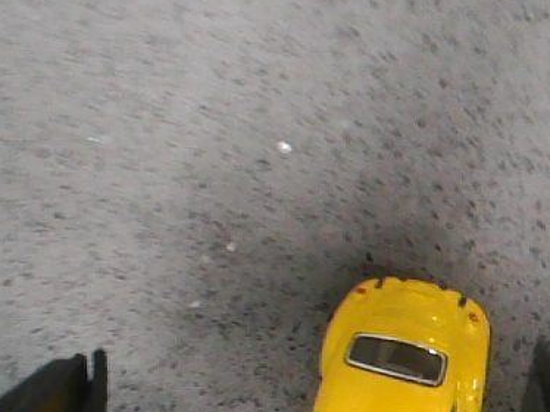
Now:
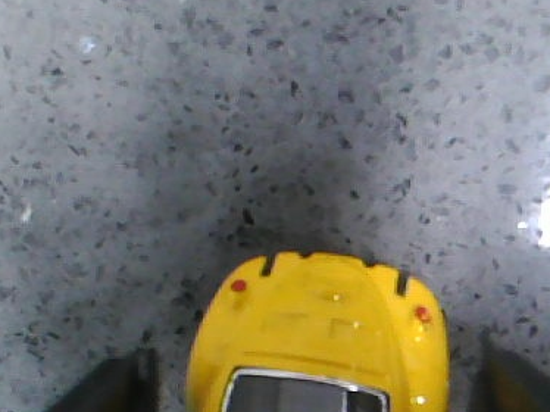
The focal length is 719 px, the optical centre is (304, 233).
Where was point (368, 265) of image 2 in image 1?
[442, 288]
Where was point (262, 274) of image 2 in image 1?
[376, 287]
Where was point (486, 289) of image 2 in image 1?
[519, 314]
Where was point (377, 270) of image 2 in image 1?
[447, 291]
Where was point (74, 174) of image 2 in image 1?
[264, 223]
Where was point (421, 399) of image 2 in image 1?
[468, 366]
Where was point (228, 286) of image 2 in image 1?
[354, 291]
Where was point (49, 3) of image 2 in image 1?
[267, 123]
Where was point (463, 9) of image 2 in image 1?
[514, 142]
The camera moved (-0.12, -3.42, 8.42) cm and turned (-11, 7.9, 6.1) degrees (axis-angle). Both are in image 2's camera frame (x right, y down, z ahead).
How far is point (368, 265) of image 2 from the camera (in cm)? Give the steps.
In image 1: (442, 288)
Lens distortion: small
Corrected for the turn = (442, 288) rotated by (11, -7.9, -6.1) degrees = (339, 140)
Parallax in y = 140 - 265 = -125 px
Pixels from centre = 140 - 233 = -93 px
Depth = (focal length * move down - pixels from centre * move ahead) / parallax = (719 * (-3.42) - (-93) * 8.42) / (-125) = (-2458.98 - (-783.06)) / (-125) = -1675.92 / (-125) = 13.4 cm
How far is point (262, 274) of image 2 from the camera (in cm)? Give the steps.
In image 1: (376, 287)
Lens distortion: small
Corrected for the turn = (376, 287) rotated by (11, -7.9, -6.1) degrees = (275, 146)
Parallax in y = 146 - 274 = -128 px
Pixels from centre = 146 - 233 = -87 px
Depth = (focal length * move down - pixels from centre * move ahead) / parallax = (719 * (-3.42) - (-87) * 8.42) / (-128) = (-2458.98 - (-732.54)) / (-128) = -1726.44 / (-128) = 13.5 cm
